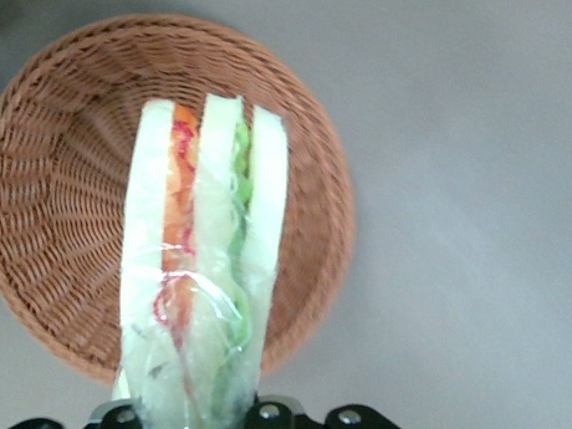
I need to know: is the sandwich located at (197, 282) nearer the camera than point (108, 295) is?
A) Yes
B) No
A) Yes
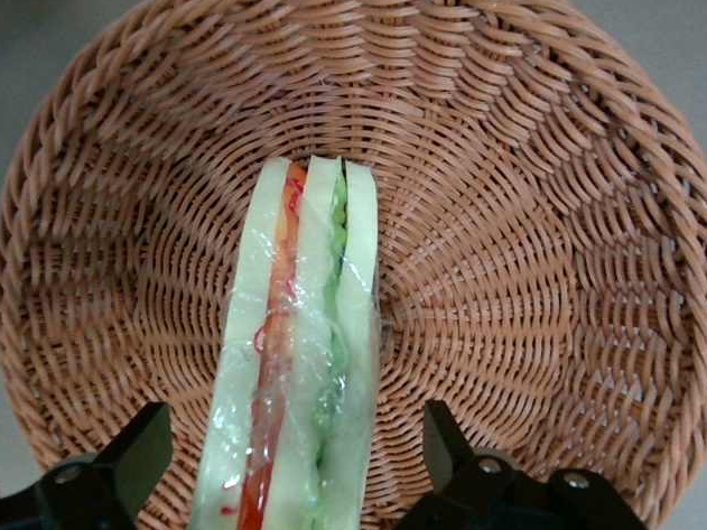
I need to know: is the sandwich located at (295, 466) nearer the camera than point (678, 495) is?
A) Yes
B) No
A) Yes
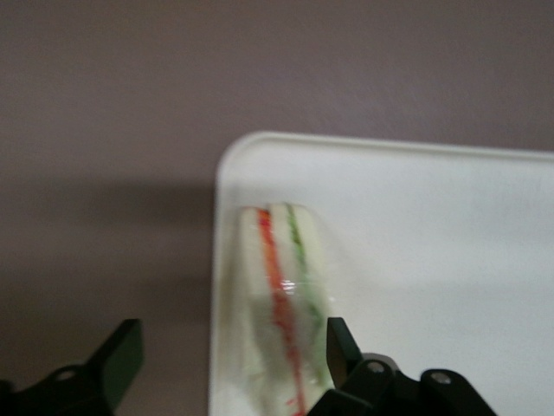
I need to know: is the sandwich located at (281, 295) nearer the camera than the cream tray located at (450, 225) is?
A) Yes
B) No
A) Yes
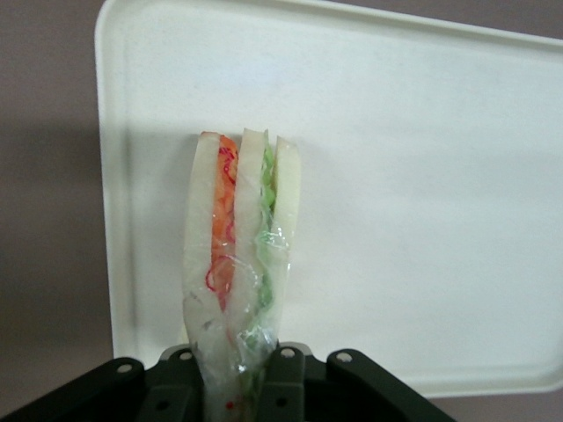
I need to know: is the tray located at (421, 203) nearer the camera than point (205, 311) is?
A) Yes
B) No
B) No
